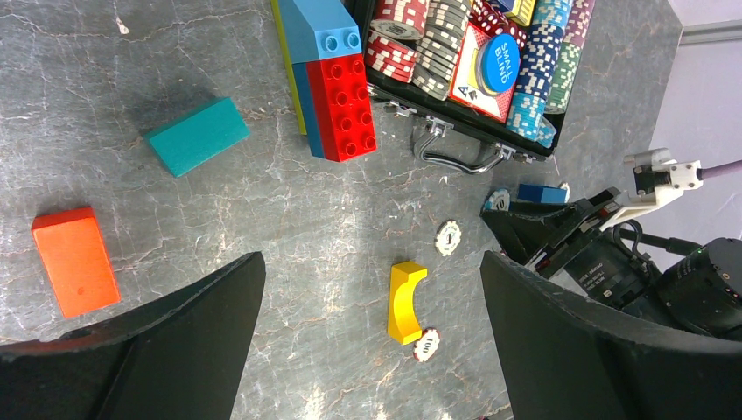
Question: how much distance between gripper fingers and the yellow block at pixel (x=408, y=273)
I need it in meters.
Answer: The straight-line distance between the gripper tips and the yellow block at pixel (x=408, y=273) is 0.210 meters.

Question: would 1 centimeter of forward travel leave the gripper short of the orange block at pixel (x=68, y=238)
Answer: yes

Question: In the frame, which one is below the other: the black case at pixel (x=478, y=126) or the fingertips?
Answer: The fingertips appear below the black case at pixel (x=478, y=126) in the frame.

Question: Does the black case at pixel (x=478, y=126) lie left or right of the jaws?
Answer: The lateral correction needed for the black case at pixel (x=478, y=126) is to the right.

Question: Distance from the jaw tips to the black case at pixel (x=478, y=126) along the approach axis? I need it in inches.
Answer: Looking down the gripper's axis, the fingertips are behind the black case at pixel (x=478, y=126) by 8.1 inches.

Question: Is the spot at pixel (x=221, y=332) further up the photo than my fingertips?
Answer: No.

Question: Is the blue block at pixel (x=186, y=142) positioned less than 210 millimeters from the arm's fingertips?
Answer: yes

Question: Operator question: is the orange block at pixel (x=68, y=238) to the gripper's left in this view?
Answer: yes

